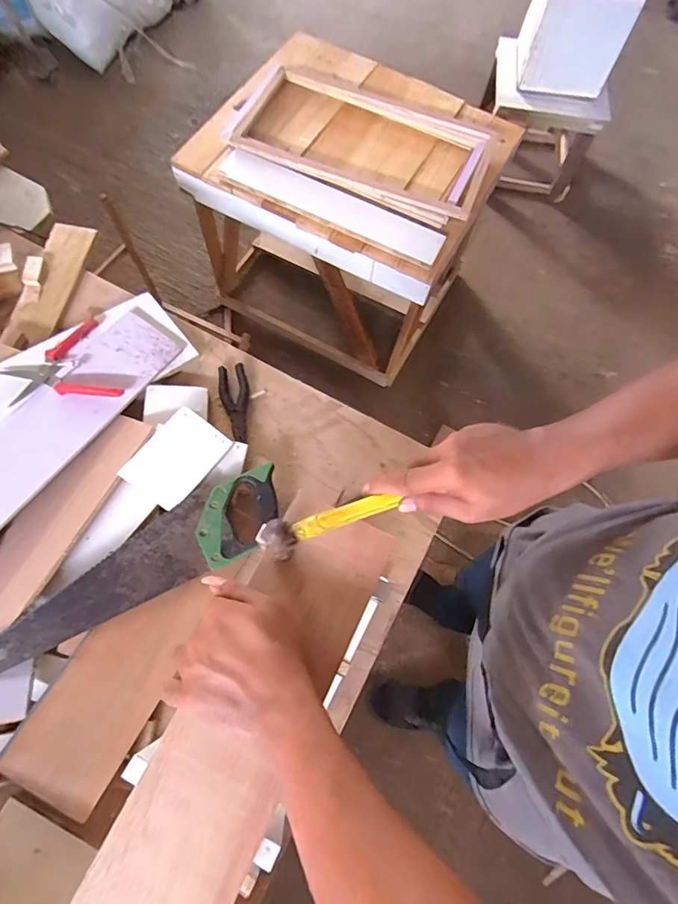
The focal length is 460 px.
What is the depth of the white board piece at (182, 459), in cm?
69.3
